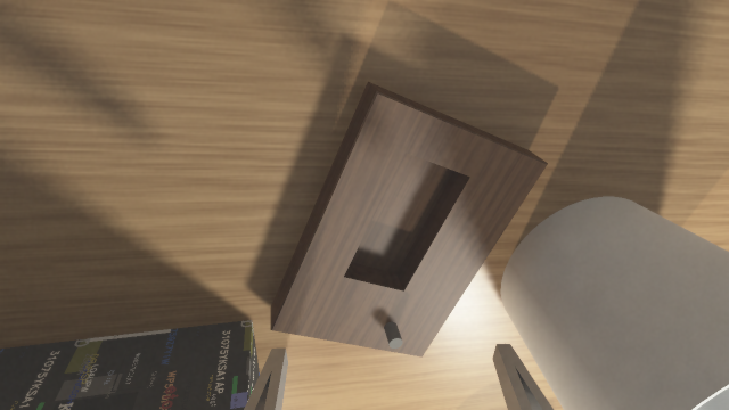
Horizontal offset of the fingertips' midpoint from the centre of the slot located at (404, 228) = 2.2 centimetres
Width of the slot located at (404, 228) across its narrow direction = 2.8 centimetres
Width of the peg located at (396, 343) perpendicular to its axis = 0.6 centimetres
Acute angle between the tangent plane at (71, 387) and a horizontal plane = 90°
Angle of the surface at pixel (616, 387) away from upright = 3°
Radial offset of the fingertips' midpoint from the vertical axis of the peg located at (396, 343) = 3.6 centimetres
